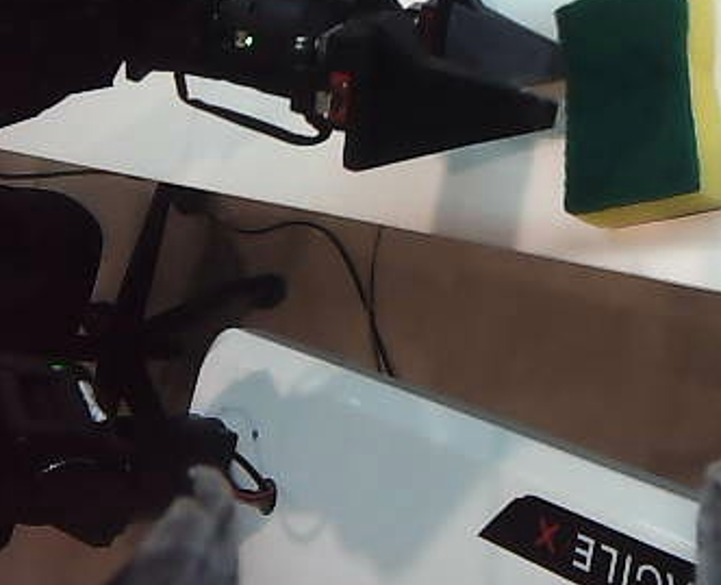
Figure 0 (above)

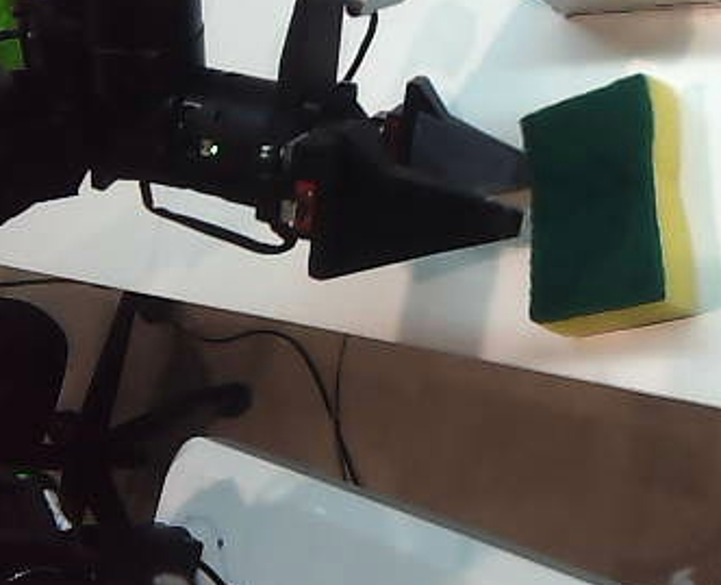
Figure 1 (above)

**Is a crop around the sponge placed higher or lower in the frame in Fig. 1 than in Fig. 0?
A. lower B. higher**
A. lower

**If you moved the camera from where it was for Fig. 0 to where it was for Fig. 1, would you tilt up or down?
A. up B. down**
A. up

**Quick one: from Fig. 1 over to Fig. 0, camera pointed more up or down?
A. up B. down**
B. down

